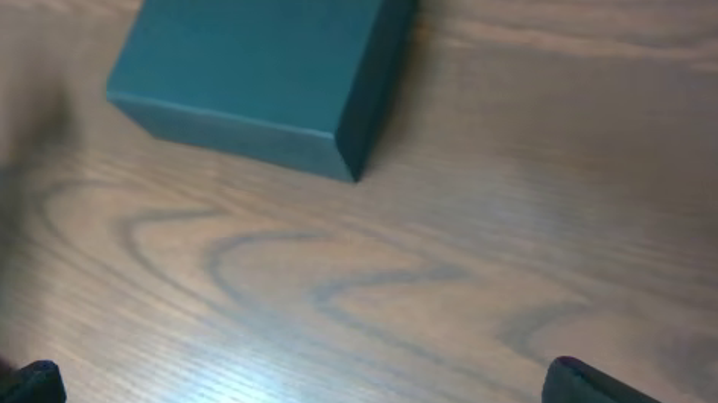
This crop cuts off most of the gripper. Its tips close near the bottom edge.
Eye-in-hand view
* **Hand cam up/down from the gripper axis for the box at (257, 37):** up
* **left/right shift for the box:** left 3.0 cm
* **the box z-depth:** 35.3 cm
